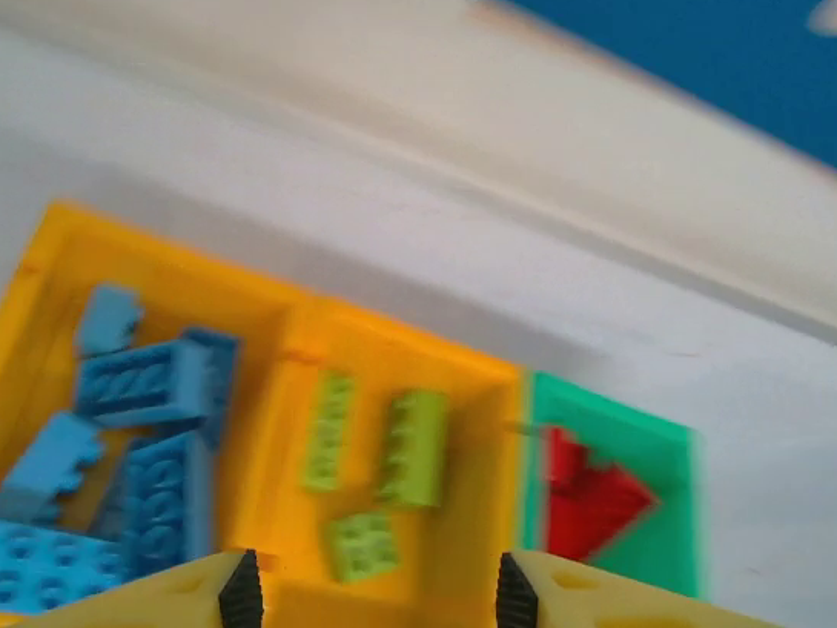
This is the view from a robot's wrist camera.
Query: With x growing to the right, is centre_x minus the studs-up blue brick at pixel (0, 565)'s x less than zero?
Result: no
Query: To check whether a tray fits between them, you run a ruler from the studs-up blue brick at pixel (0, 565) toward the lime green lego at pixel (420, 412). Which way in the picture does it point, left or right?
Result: right
